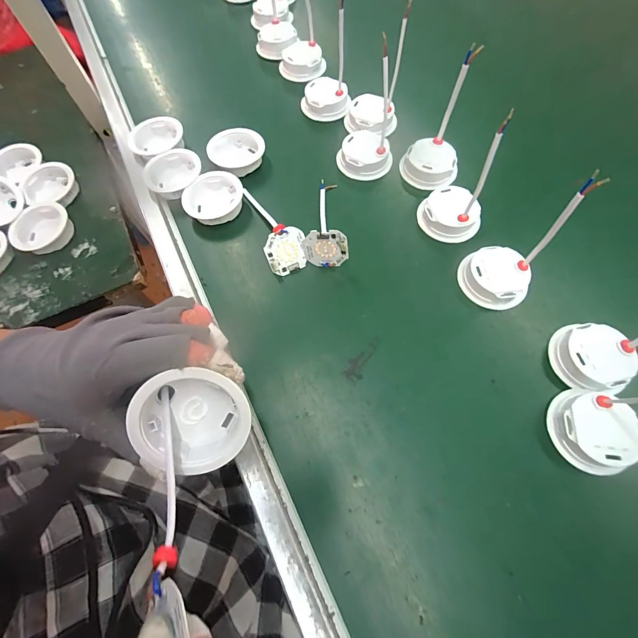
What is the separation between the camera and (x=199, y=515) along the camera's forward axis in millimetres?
370

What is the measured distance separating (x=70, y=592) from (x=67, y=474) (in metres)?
0.094

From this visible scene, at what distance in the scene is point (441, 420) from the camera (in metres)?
0.315

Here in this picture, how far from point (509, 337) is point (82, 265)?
0.511 m

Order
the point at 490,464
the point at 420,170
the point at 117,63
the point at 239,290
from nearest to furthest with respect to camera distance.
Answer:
the point at 490,464 → the point at 239,290 → the point at 420,170 → the point at 117,63

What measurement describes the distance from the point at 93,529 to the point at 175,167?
1.377ft

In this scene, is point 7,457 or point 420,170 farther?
point 420,170

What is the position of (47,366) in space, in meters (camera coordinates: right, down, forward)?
(-0.164, 0.029, 0.203)

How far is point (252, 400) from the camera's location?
1.061 feet

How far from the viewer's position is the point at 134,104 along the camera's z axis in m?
0.561

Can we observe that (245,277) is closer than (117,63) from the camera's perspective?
Yes

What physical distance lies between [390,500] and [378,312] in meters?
0.178

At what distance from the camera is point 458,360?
0.338 meters

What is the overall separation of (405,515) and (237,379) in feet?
0.631

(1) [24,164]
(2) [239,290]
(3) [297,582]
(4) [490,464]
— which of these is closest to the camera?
(3) [297,582]

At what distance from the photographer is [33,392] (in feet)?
0.663

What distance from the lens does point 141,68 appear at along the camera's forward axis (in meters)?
0.562

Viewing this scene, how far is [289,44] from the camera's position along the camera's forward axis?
53.0 cm

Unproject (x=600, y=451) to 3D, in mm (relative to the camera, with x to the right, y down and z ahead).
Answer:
(234, 110, 279)

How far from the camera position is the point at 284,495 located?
0.293 m

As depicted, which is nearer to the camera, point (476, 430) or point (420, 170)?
point (476, 430)

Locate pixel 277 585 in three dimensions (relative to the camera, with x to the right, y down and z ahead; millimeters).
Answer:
(-48, 303, 383)

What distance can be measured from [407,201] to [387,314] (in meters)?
0.161
